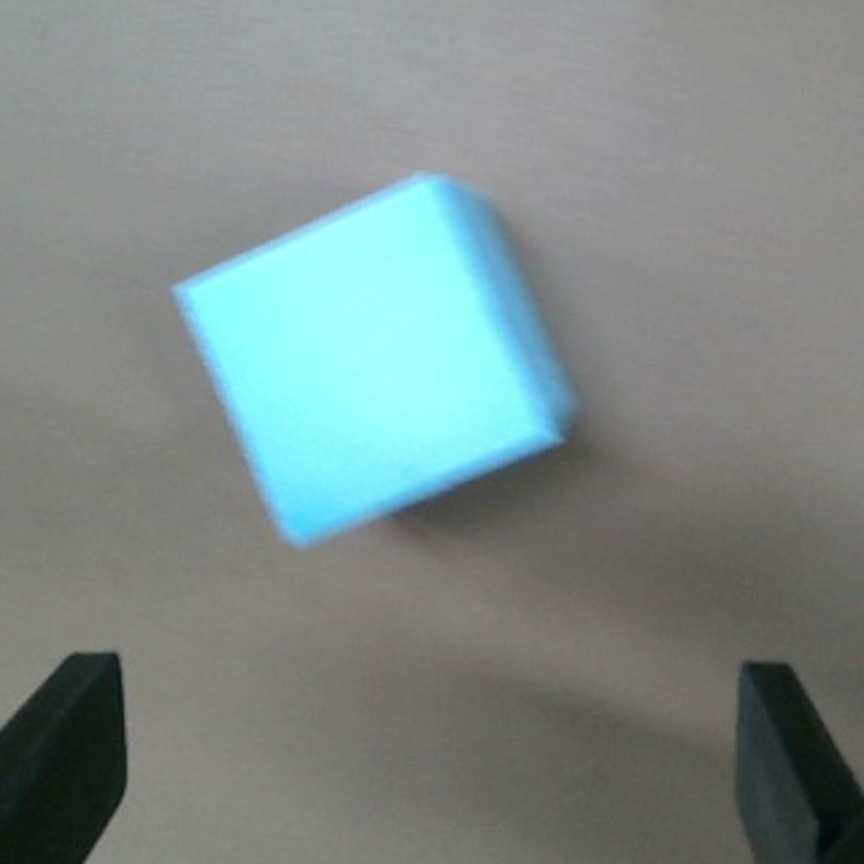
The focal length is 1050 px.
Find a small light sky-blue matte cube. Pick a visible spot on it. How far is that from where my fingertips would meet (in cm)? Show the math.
Where the fingertips would meet: pixel (440, 681), depth ~ 16.4 cm
Small light sky-blue matte cube: pixel (373, 344), depth ~ 21.5 cm
Ahead = object depth - fingertip depth = 21.5 - 16.4 = 5.1 cm
Right of the fingertips ~ -1.7 cm
Down from the fingertips ~ -5.1 cm
Distance = sqrt(ahead**2 + right**2 + down**2) = sqrt(5.1**2 + (-1.7)**2 + (-5.1)**2) = 7.4 cm
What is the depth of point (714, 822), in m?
0.270
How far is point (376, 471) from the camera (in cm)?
21.5
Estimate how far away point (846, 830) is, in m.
0.109
